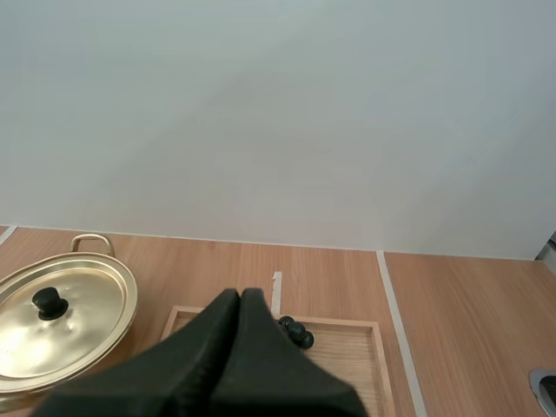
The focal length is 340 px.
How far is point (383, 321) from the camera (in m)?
0.448
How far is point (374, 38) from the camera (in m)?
0.359
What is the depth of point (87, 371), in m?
0.321
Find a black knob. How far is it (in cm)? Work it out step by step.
Pixel: (50, 306)
Edges: (44, 289), (57, 318)
Apparent span = √((57 − 44)² + (318 − 289)²) = 32 px
Actual span ≈ 3.3 cm
Depth = focal length × actual span / apparent span = 340 × 3.3 / 32 = 35.1 cm
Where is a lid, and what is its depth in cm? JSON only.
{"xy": [68, 306], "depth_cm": 35.9}
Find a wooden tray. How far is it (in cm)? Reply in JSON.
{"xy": [348, 349], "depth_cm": 40.6}
